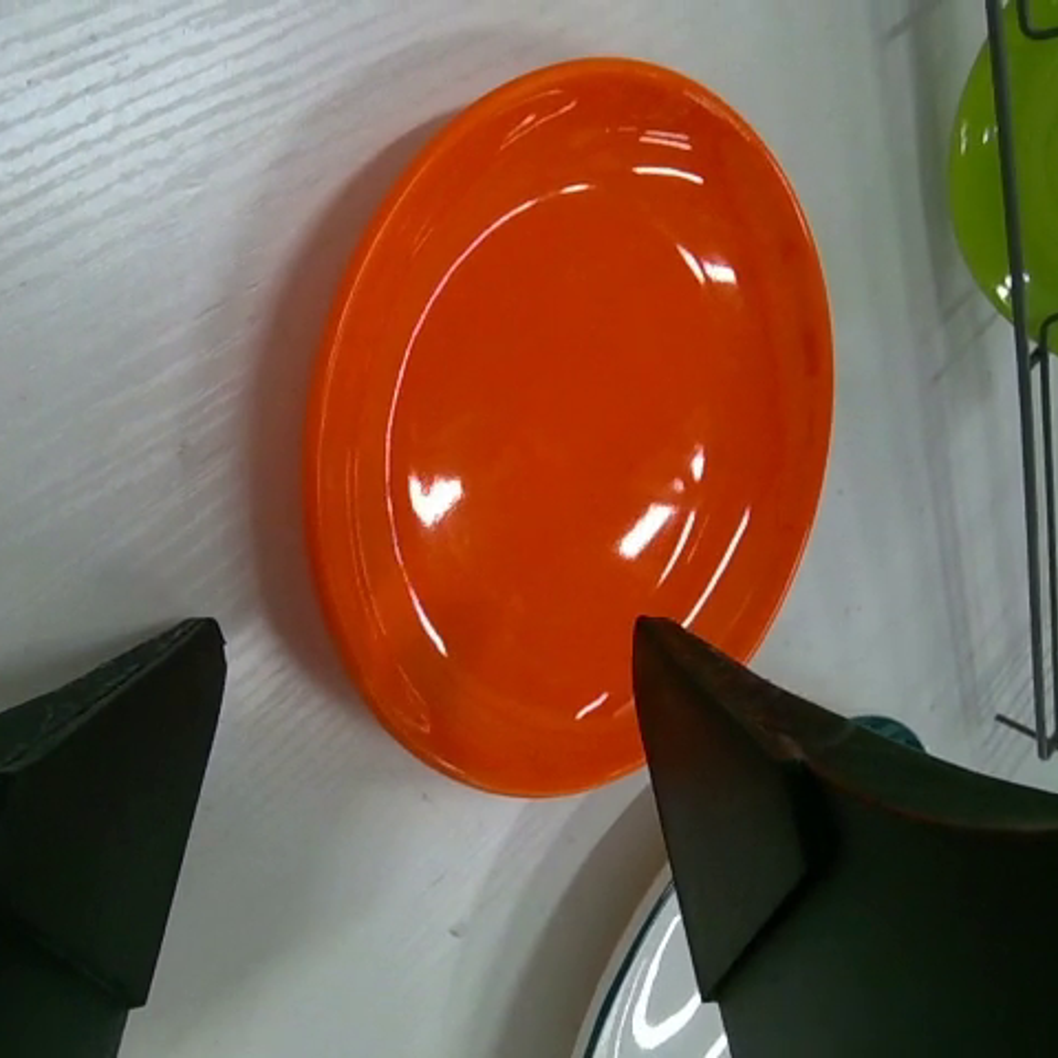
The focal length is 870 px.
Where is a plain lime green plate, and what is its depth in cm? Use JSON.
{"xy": [1052, 71], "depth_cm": 22.8}
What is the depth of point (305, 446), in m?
0.139
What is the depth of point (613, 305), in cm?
18.5
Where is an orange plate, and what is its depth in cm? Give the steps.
Pixel: (567, 439)
Edges: (489, 787), (650, 66)
Apparent size = √((650 − 489)² + (787 − 66)²) = 739 px
Actual size ≈ 14.3 cm
Distance from the camera = focal length × actual size / apparent size = 870 × 14.3 / 739 = 16.8 cm
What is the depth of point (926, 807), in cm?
6.6
